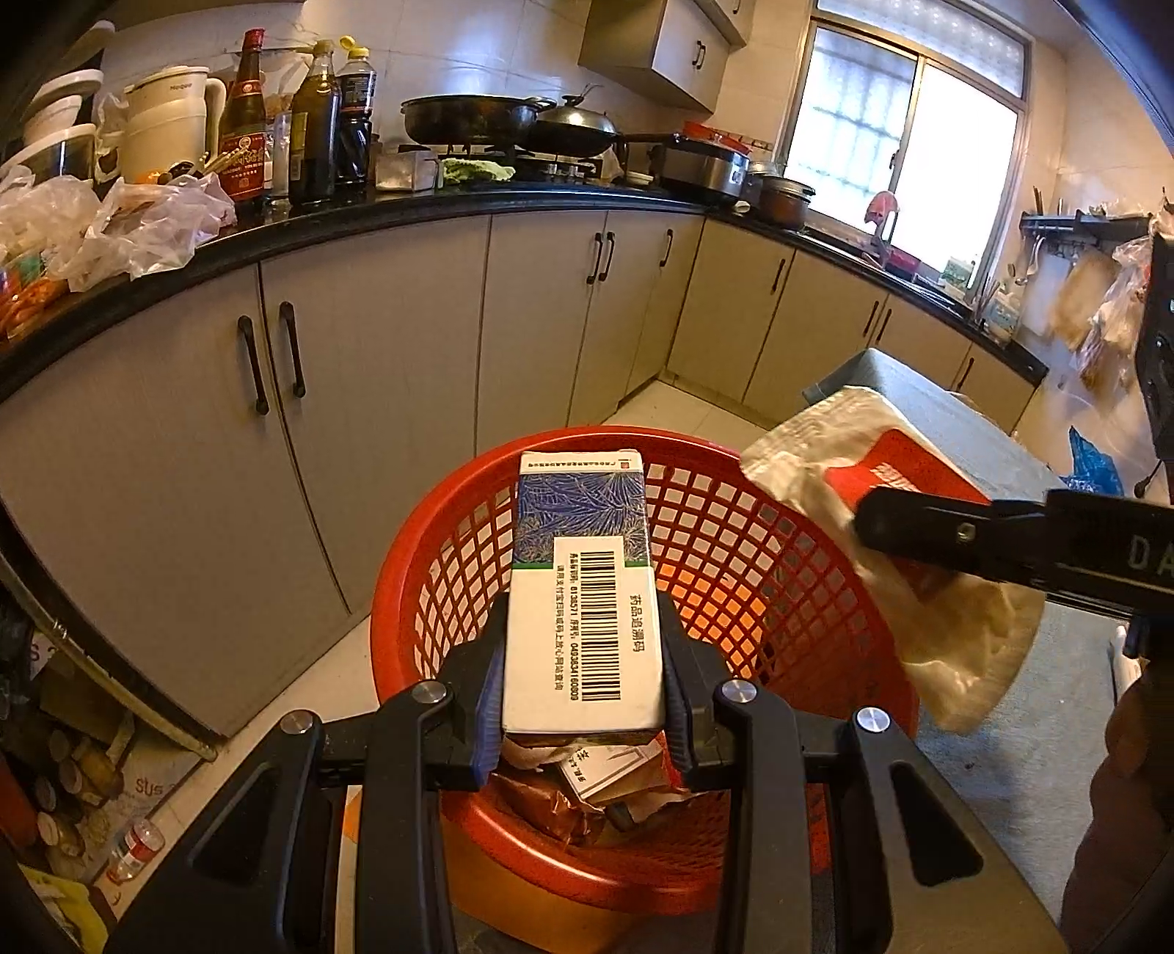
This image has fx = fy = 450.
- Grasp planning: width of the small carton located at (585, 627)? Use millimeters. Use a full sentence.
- The estimated width of the small carton located at (585, 627) is 33 mm.
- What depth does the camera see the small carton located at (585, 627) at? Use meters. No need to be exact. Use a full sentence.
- The range from the camera to the small carton located at (585, 627) is 0.10 m.
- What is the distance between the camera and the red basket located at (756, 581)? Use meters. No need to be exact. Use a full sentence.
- From the lens, the red basket located at (756, 581) is about 0.24 m away.
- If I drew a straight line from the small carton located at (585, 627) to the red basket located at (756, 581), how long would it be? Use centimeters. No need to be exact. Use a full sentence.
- The 3D distance between the small carton located at (585, 627) and the red basket located at (756, 581) comes to 17 cm.
